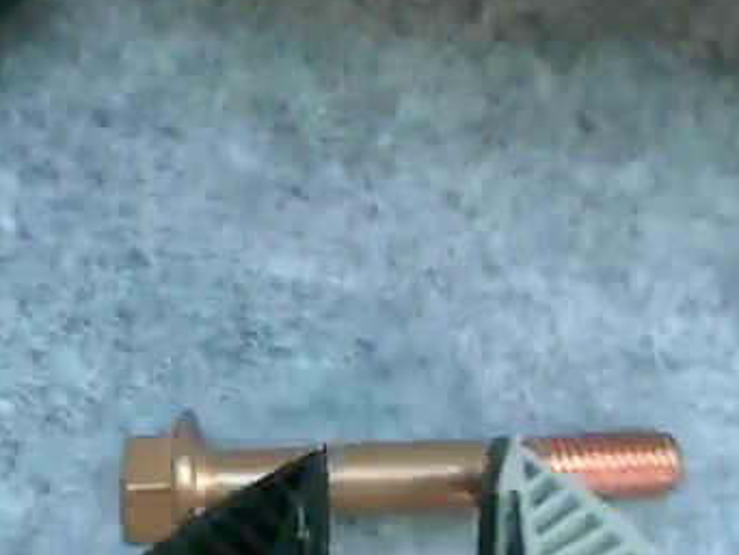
I'd like the distance from the camera to point (206, 156). [centimetres] 12.6
Looking at this photo, what's the depth of point (552, 72), in centimetres? 12.6
What depth does the camera see point (247, 489) at, in centimetres? 11.6
Report the depth value at point (63, 325). [centimetres] 12.8
does the camera sit more than 30 cm from point (50, 87) No.
In this picture, how far from the camera is point (89, 476), in centimetres? 13.1
From the camera, how far is point (606, 204), in centimetres? 12.9
Distance from point (50, 87) to point (606, 204), in centimetres? 7.3
